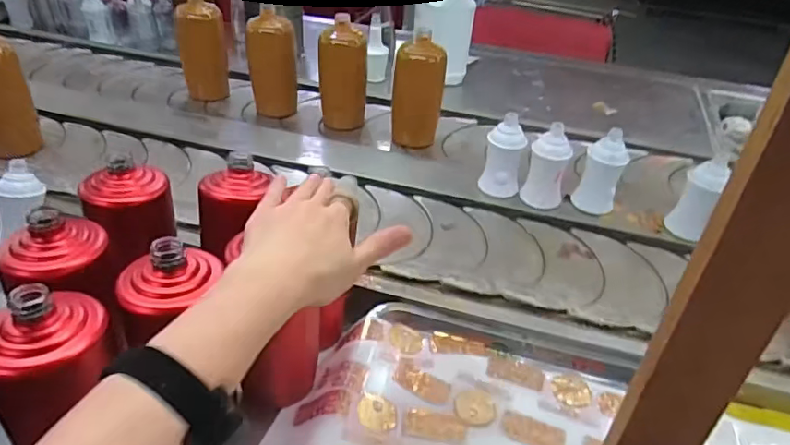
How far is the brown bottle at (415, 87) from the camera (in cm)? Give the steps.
Opposite edges: (423, 28), (414, 148)
Physical size ~ 20.7 cm
Size in the image = sqrt((423 - 414)**2 + (148 - 28)**2) = 120 px
Focal length ~ 550 px
Depth = focal length * physical size / size in the image = 550 * 20.7 / 120 = 94.9 cm
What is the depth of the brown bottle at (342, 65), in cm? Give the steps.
Opposite edges: (343, 13), (343, 131)
Physical size ~ 20.8 cm
Size in the image = 131 - 13 = 118 px
Depth = focal length * physical size / size in the image = 550 * 20.8 / 118 = 96.9 cm
